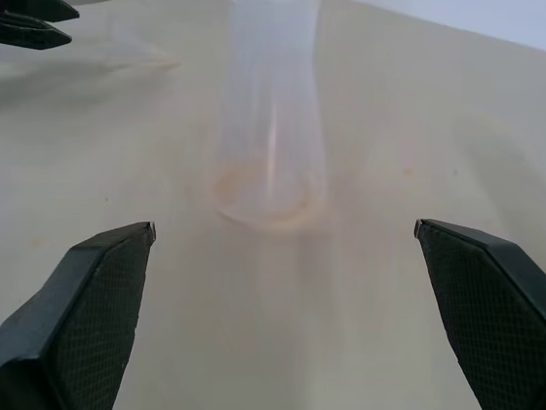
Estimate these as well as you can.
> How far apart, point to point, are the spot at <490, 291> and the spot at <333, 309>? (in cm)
13.9cm
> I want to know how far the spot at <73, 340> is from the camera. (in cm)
6.0cm
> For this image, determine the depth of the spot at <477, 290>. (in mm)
74mm
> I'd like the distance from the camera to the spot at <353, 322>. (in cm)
19.7cm
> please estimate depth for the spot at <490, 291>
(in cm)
7.0cm
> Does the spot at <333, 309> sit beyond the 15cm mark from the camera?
Yes
